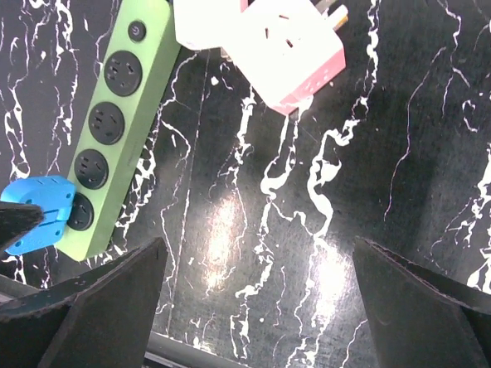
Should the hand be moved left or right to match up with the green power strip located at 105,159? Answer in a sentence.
With respect to the fingers, the green power strip located at 105,159 is located on the left.
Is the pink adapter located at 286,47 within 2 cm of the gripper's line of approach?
no
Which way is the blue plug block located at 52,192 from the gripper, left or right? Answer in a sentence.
To reach the blue plug block located at 52,192, the hand has to go left.
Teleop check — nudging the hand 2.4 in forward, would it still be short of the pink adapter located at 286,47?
yes
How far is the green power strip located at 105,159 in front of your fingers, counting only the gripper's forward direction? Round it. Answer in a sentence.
Projected onto the approach axis, the distance from the fingertips to the green power strip located at 105,159 comes to 13 cm.
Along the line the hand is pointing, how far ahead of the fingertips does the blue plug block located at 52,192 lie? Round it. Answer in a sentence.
Projected onto the approach axis, the distance from the fingertips to the blue plug block located at 52,192 comes to 10 cm.
